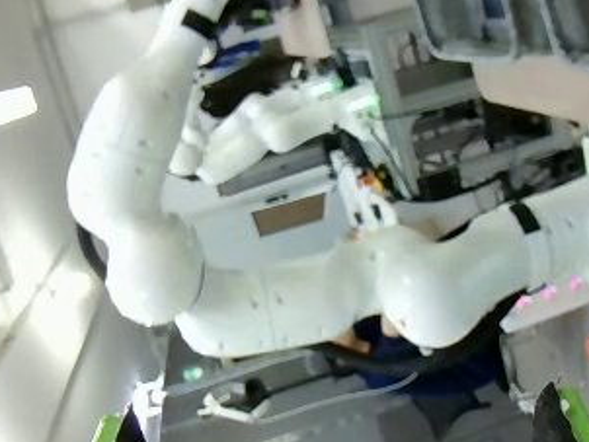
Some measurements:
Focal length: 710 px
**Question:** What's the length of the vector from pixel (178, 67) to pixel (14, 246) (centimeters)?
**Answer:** ~349.8 centimeters

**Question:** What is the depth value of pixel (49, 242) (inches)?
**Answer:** Its depth is about 183.1 inches.

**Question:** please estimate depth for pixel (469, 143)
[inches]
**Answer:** The camera is 103.1 inches from pixel (469, 143).

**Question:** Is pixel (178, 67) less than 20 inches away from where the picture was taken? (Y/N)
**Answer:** N

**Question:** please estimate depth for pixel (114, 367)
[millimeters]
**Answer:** The depth is 5031 millimeters.

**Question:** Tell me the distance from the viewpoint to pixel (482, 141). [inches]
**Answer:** It's about 103.0 inches away.

